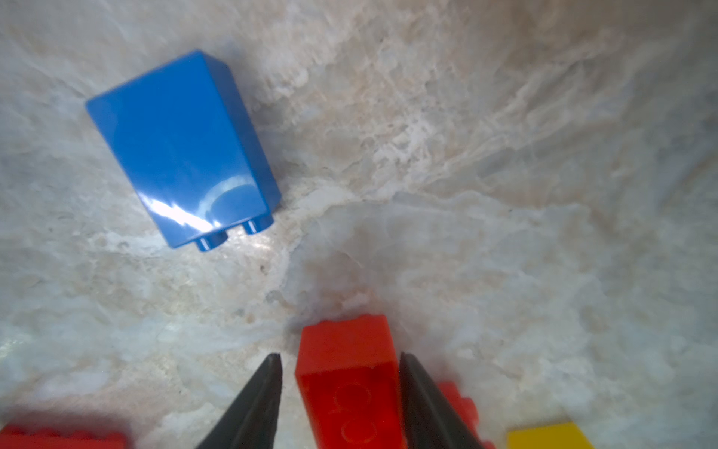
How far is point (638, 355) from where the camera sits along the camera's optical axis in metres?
0.11

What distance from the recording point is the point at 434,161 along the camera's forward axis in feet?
0.26

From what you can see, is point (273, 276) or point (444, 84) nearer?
point (444, 84)

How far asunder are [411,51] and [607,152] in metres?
0.07

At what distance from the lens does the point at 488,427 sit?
12.2cm

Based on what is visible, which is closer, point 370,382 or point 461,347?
point 370,382

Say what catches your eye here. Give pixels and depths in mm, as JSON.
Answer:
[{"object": "tabletop", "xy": [505, 195], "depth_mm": 83}, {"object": "blue brick", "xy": [182, 148], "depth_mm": 63}, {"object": "red brick", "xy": [350, 388], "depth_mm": 79}]

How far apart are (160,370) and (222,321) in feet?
0.13

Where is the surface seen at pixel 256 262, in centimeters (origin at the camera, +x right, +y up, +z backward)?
(-3.1, -1.3, -9.1)

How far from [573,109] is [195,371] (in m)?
0.16

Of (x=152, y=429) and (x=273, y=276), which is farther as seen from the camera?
(x=152, y=429)

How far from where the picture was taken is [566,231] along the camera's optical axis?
8.8 cm

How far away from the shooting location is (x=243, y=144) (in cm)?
6.4

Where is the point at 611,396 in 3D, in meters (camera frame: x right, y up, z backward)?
(0.124, -0.073, -0.115)

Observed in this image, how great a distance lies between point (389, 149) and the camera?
3.07 inches

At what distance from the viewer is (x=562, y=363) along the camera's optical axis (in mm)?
108

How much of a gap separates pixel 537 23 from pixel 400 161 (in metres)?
0.05

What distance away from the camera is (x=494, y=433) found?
0.12m
